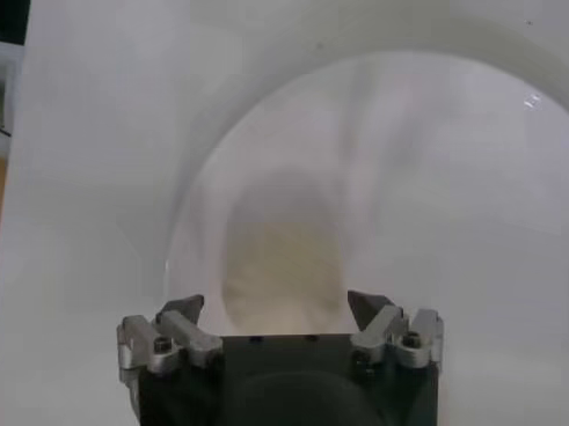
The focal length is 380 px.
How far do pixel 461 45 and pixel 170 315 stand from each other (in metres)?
0.270

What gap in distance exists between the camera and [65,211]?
260 millimetres

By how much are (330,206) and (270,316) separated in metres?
0.088

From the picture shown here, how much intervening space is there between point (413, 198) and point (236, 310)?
14.7 cm

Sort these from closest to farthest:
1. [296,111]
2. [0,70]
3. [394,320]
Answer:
[394,320]
[296,111]
[0,70]

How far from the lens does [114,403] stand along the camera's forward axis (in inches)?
10.28

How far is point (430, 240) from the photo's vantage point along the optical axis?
276 mm

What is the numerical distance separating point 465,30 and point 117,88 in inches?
9.94

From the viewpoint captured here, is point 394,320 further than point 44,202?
No

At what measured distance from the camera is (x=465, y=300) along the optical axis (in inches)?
10.98

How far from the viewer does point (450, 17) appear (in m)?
0.282

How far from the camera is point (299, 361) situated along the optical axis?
0.150 metres

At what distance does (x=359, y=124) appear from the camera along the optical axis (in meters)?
0.262

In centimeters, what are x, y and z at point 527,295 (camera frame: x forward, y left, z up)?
(28.1, -17.6, -6.0)

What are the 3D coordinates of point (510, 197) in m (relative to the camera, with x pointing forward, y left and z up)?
(0.277, -0.160, 0.011)

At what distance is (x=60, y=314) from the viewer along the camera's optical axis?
25.9 cm

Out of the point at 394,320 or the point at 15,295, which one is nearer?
the point at 394,320

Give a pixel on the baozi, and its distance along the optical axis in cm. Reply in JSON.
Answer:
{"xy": [282, 277], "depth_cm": 26.8}
